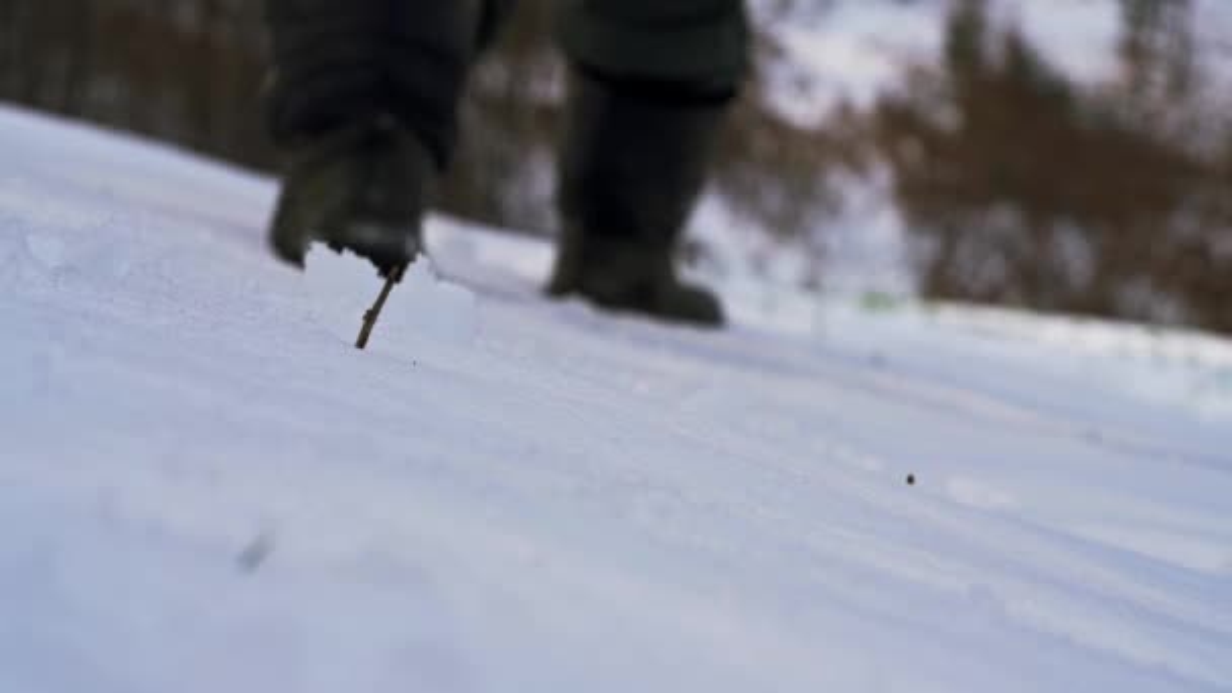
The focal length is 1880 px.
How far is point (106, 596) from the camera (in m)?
0.870
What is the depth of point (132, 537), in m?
0.890
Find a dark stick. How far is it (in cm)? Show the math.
Location: (377, 306)
Edge pixels: (357, 347), (402, 266)
Size in the image = √((402 - 357)² + (347 - 266)²) = 93 px
Physical size ≈ 5.7 cm
Distance = focal length × physical size / size in the image = 1880 × 5.7 / 93 = 115.2 cm
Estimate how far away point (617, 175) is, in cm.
230.5
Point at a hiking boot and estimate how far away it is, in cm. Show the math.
Location: (633, 195)
Edge pixels: (631, 309), (635, 84)
Size in the image = √((635 - 631)² + (309 - 84)²) = 225 px
Physical size ≈ 27.6 cm
Distance = focal length × physical size / size in the image = 1880 × 27.6 / 225 = 230.6 cm
